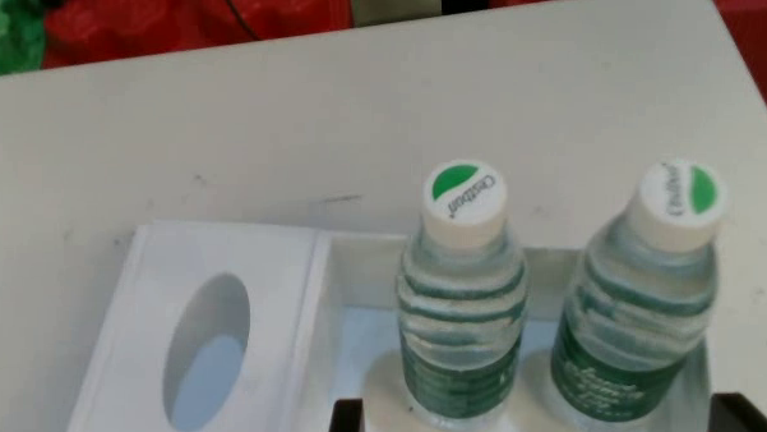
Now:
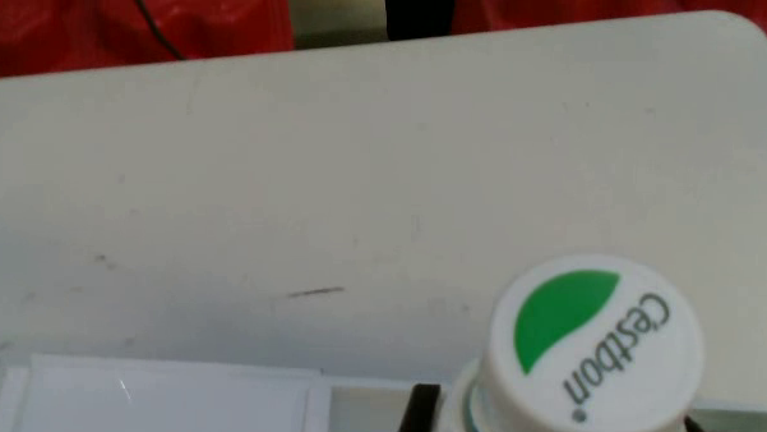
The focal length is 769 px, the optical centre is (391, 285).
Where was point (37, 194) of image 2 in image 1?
[156, 137]
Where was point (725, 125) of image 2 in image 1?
[666, 73]
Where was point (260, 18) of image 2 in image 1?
[321, 7]
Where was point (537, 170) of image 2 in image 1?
[512, 111]
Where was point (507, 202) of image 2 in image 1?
[486, 135]
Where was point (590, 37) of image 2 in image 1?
[567, 9]
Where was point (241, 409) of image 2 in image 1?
[275, 249]
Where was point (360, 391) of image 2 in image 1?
[349, 241]
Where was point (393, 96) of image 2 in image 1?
[408, 60]
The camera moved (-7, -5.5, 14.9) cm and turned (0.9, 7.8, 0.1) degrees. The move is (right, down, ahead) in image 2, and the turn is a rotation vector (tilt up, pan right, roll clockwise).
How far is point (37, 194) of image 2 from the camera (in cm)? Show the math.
Same point in image 1: (156, 137)
Lens distortion: small
Corrected for the turn = (156, 137) rotated by (-0.9, -7.8, -0.1) degrees = (36, 142)
Disparity in y = 142 − 194 = -52 px
Pixels from centre = 142 − 285 = -143 px
Depth = (focal length × move down − pixels from centre × move ahead) ÷ disparity = (769 × (-5.5) − (-143) × 14.9) ÷ (-52) = (-4229.5 − (-2130.7)) ÷ (-52) = -2098.8 ÷ (-52) = 40.4 cm
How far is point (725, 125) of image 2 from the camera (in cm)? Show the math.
Same point in image 1: (666, 73)
Lens distortion: small
Corrected for the turn = (666, 73) rotated by (-0.9, -7.8, -0.1) degrees = (552, 93)
Disparity in x = 552 − 725 = -173 px
Pixels from centre = 552 − 391 = 161 px
Depth = (focal length × move right − pixels from centre × move ahead) ÷ disparity = (769 × (-7) − 161 × 14.9) ÷ (-173) = (-5383 − 2398.9) ÷ (-173) = -7781.9 ÷ (-173) = 45.0 cm
